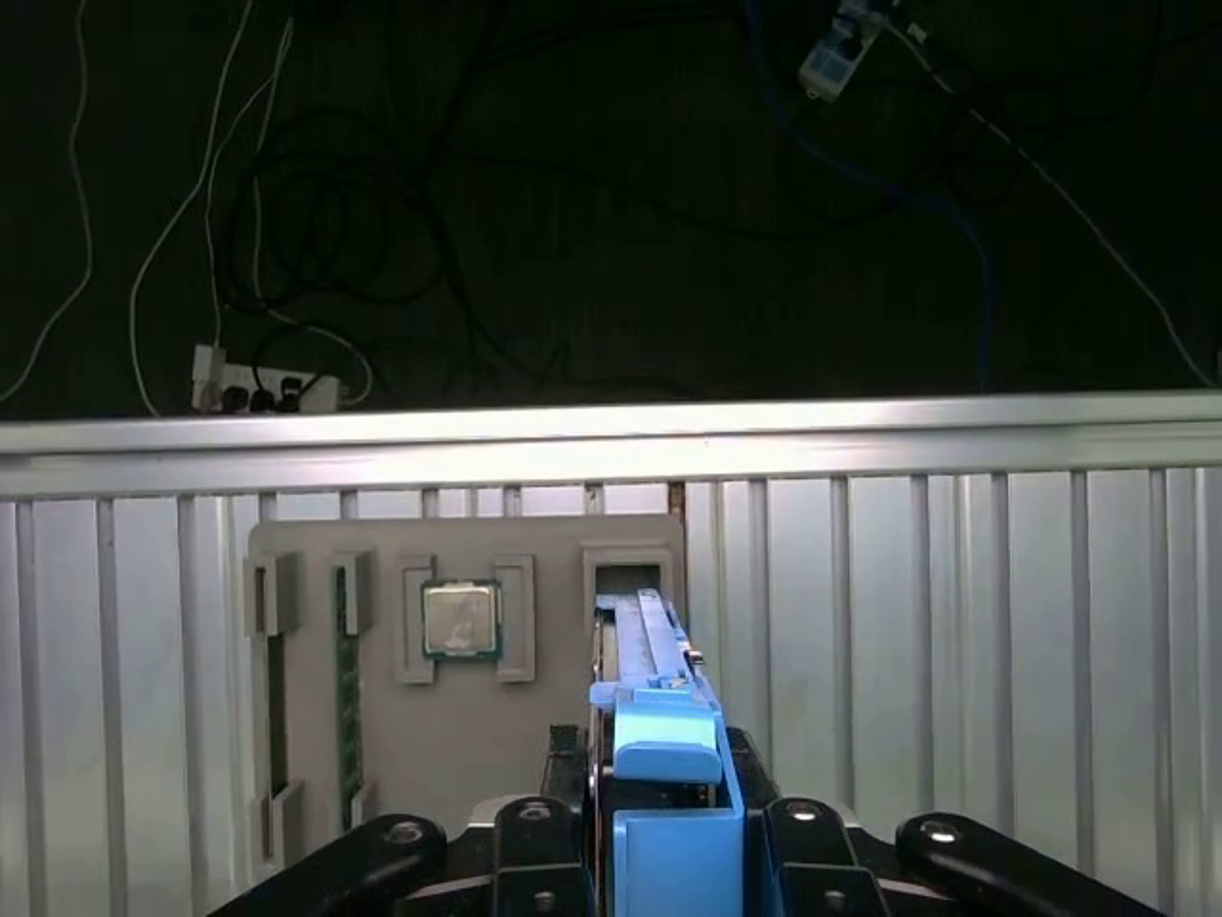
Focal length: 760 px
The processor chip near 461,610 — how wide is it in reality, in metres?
0.03 m
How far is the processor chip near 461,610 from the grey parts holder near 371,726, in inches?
3 in
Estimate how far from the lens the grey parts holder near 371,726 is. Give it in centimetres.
36 cm
